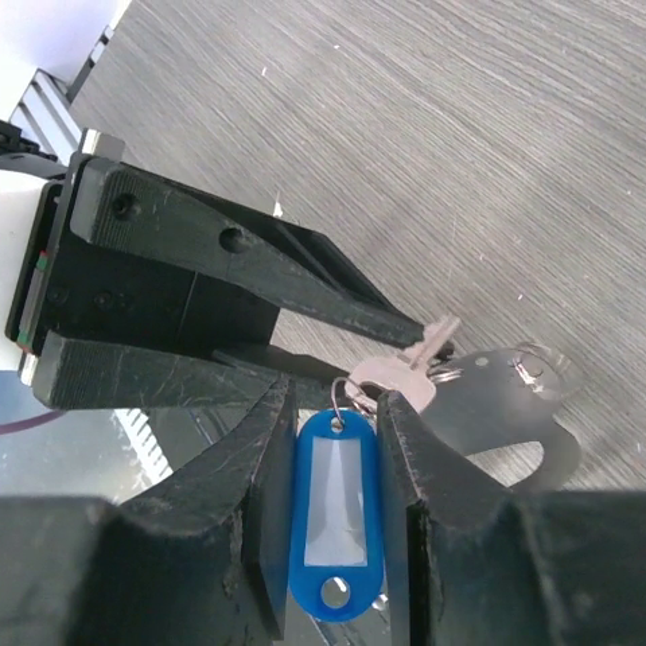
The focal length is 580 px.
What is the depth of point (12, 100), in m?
0.67
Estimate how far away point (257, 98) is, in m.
0.46
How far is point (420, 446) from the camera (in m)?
0.10
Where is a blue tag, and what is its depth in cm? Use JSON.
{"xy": [334, 539], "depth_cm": 11.9}
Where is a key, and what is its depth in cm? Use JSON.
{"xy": [393, 373], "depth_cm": 18.5}
